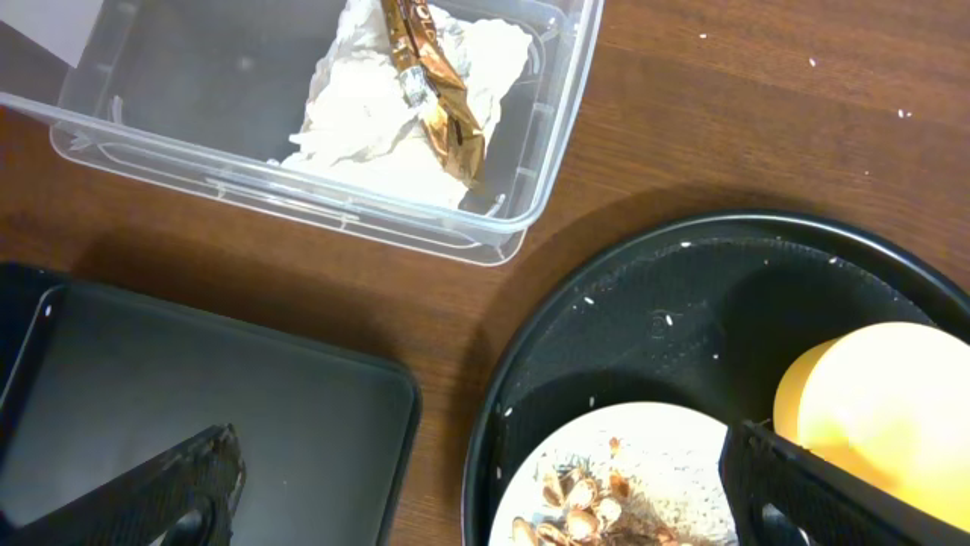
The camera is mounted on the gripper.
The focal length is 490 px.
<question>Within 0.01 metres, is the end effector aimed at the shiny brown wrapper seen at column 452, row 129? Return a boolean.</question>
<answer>false</answer>
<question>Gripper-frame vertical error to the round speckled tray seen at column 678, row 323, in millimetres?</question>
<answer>down by 97 millimetres</answer>
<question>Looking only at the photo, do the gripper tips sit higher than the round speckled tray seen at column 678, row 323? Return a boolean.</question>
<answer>false</answer>
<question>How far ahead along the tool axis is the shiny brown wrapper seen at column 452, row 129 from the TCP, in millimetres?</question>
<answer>approx. 232 millimetres</answer>
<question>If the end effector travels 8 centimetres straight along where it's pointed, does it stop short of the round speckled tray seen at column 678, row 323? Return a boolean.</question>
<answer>true</answer>
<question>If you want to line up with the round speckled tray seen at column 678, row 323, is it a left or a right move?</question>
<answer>right</answer>
